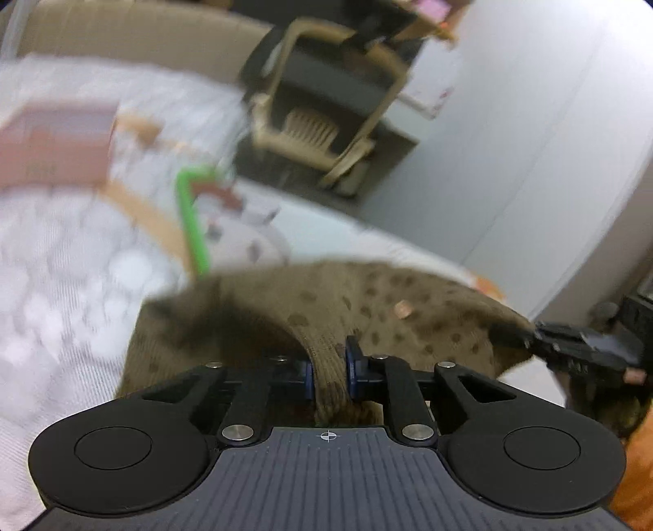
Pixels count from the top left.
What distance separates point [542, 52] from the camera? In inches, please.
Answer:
30.2 inches
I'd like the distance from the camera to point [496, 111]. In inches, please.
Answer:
40.7 inches
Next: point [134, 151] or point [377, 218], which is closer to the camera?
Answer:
Point [134, 151]
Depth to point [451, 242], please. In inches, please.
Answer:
47.2 inches
